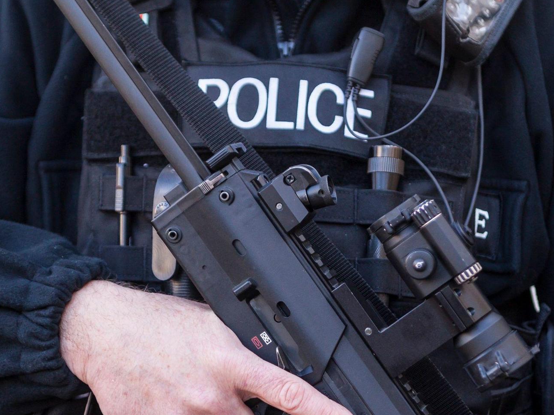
A string stretched from the surface at (524,85) to the elasticated cuff seen at (49,319) would measure 359 mm.
Measured from the camera, the velcro patch on vest seen at (293,105) is 695 mm away.
The 3D distance between the weapon mounted flashlight seen at (455,271) and the velcro patch on vest seen at (293,105) comes to 168 mm.
The elasticated cuff seen at (49,319) lies at roughly 657 mm from the camera.
From the viewpoint of this photo, the weapon mounted flashlight seen at (455,271) is 607 mm away.
The z-distance from the camera to the surface at (68,298) is 667 mm.
